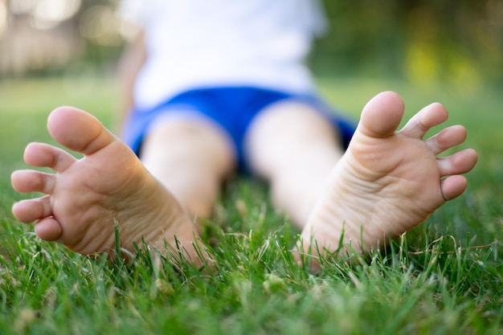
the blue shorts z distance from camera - 1139 mm.
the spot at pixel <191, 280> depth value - 696 mm.
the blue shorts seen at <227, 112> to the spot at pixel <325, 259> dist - 458 mm.
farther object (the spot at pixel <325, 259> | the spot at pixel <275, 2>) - The spot at pixel <275, 2>.
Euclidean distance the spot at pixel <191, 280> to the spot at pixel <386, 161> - 192 mm.
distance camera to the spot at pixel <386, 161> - 720 mm.
